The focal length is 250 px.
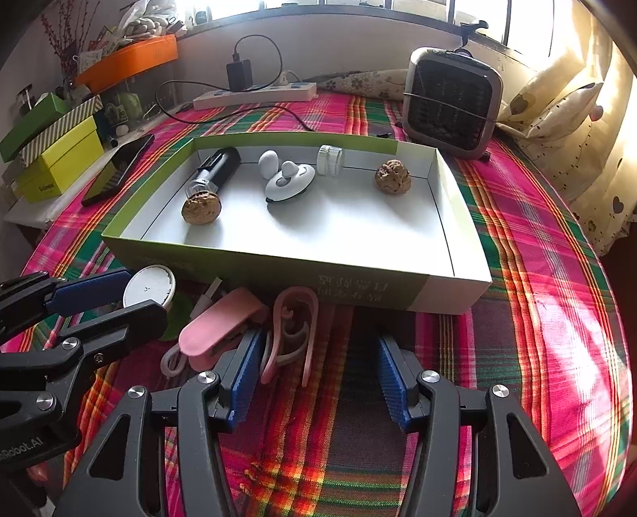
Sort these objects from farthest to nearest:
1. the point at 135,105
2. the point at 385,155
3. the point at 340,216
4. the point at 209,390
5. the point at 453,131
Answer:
the point at 135,105, the point at 453,131, the point at 385,155, the point at 340,216, the point at 209,390

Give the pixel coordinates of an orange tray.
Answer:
[127, 62]

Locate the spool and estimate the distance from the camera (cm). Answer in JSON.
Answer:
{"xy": [150, 284], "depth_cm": 10.7}

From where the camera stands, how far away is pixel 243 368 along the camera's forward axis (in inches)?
3.21

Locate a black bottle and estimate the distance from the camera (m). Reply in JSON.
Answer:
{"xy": [216, 169], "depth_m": 0.191}

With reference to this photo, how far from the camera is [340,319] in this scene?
130mm

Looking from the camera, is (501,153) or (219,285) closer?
(219,285)

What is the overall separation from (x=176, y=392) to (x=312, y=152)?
208mm

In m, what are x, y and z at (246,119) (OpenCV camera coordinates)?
(-0.109, -0.213, 0.328)

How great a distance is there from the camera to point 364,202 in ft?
0.618

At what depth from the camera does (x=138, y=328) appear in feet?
0.268

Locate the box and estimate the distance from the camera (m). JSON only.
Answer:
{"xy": [399, 286], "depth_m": 0.112}

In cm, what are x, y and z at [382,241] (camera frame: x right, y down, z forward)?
(4.3, -1.2, 16.4)

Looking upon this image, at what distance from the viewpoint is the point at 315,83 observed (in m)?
0.410

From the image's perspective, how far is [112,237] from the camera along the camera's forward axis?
0.393 feet

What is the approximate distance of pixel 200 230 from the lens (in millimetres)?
171

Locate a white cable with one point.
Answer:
(172, 359)

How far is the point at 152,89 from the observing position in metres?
0.395

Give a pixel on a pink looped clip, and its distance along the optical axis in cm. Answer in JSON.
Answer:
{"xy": [295, 327], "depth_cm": 11.9}

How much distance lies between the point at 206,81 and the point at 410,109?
1.735ft

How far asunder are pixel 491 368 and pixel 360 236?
120 mm

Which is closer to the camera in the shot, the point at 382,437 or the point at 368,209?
the point at 382,437

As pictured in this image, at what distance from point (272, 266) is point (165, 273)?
5.8cm
